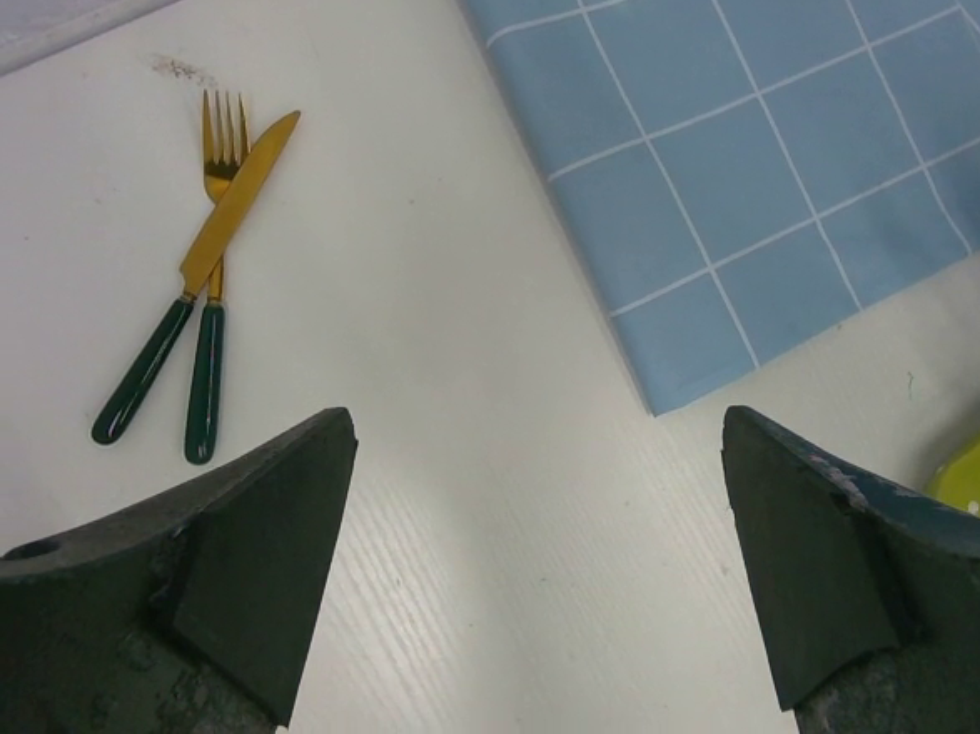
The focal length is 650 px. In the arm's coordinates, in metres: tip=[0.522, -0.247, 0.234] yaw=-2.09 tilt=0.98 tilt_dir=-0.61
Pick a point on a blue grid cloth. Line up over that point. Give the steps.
Blue grid cloth: at (777, 125)
Spot straight below the gripper: (488, 405)
Offset right in the picture ≈ 0.174 m
Offset up in the picture ≈ 0.166 m
Picture right, in the arm's axes = (cos(yaw), sin(yaw)) = (cos(-2.09), sin(-2.09)) = (-0.496, -0.868)
Picture up, in the arm's axes = (-sin(yaw), cos(yaw)) = (0.868, -0.496)
Move = offset right · picture right + offset up · picture up = 0.174 · (-0.496, -0.868) + 0.166 · (0.868, -0.496) = (0.058, -0.233) m
New position = tip + move = (0.522, -0.247) + (0.058, -0.233) = (0.580, -0.480) m
Distance to move = √(0.058² + (-0.233)²) = 0.240 m
Lined up before moving (within 0.02 m)? 0.240 ≥ 0.02, so no
